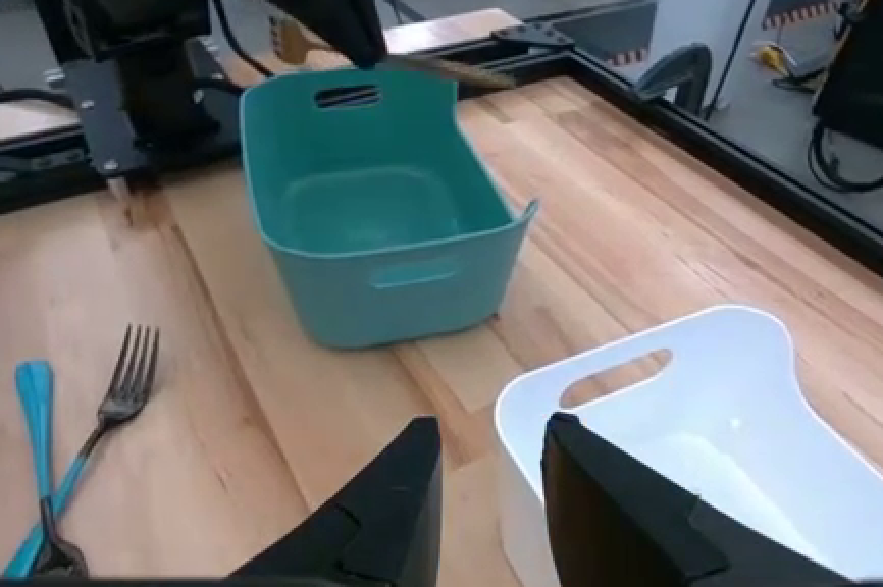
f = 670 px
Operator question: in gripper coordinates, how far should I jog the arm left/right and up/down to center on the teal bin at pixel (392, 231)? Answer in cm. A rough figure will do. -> left 4 cm, then down 4 cm
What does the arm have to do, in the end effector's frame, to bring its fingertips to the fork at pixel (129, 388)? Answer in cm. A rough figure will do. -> left 17 cm, then down 10 cm, then forward 22 cm
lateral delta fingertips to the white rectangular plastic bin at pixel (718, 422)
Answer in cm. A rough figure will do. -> right 13 cm
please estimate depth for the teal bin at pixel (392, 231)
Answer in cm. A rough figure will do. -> approx. 45 cm
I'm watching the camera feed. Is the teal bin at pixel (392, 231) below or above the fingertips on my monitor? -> above
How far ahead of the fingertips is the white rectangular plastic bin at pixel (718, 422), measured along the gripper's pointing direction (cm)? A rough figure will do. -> approx. 19 cm
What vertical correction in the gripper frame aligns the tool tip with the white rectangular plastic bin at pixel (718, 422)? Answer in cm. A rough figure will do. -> down 10 cm
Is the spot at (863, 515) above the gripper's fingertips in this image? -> no
